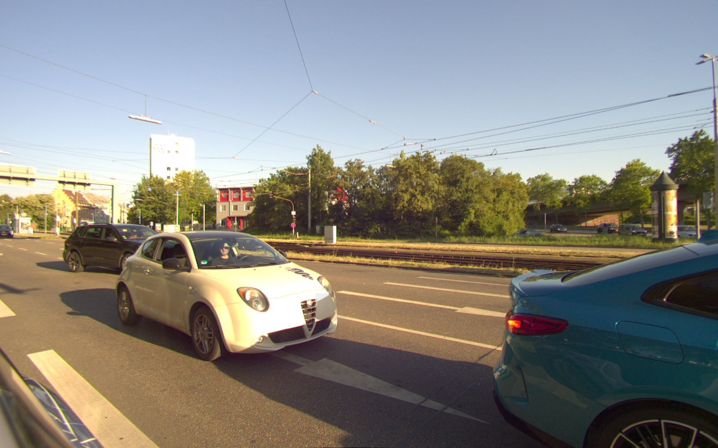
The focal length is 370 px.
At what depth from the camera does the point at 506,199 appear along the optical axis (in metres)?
59.2

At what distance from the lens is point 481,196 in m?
49.9

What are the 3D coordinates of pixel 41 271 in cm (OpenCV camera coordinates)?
(-1129, 171, 1350)

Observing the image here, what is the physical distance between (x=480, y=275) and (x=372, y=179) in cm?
4750

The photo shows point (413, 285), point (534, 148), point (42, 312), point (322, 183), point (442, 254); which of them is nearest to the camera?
point (42, 312)

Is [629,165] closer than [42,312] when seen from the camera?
No

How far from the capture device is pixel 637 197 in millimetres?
72147

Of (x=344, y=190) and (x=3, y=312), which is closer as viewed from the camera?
(x=3, y=312)

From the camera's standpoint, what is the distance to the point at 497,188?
6015cm

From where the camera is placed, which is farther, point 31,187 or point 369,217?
point 369,217

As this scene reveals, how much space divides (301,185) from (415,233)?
25049 mm

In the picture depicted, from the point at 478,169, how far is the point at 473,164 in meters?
0.88

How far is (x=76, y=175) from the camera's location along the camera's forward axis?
36.1 m

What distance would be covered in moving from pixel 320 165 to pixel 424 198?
21.6m

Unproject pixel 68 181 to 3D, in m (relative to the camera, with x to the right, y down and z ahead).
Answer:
(-26.75, -3.74, 35.04)

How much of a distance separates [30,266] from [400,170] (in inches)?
1521

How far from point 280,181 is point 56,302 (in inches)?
2297

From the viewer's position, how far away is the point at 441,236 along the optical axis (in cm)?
4749

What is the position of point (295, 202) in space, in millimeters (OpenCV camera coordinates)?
(-10652, -3504, 68234)

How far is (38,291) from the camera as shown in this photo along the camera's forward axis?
9094 mm

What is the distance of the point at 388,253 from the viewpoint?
23.1 metres

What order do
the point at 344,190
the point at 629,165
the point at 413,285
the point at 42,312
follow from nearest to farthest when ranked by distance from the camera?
the point at 42,312 < the point at 413,285 < the point at 344,190 < the point at 629,165

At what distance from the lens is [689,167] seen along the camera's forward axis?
56681 mm
